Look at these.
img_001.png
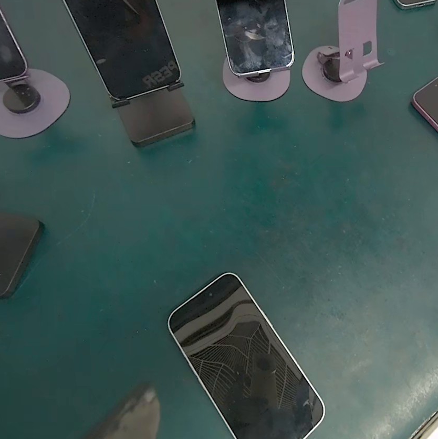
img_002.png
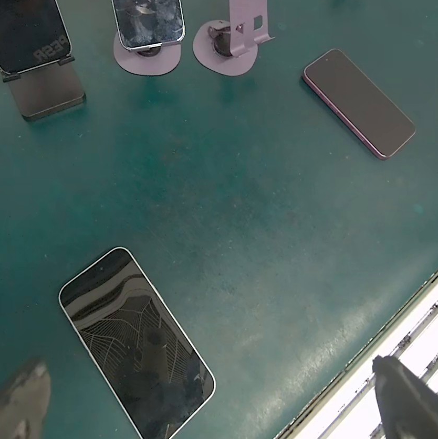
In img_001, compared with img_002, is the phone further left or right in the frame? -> right
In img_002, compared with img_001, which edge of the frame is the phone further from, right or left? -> right
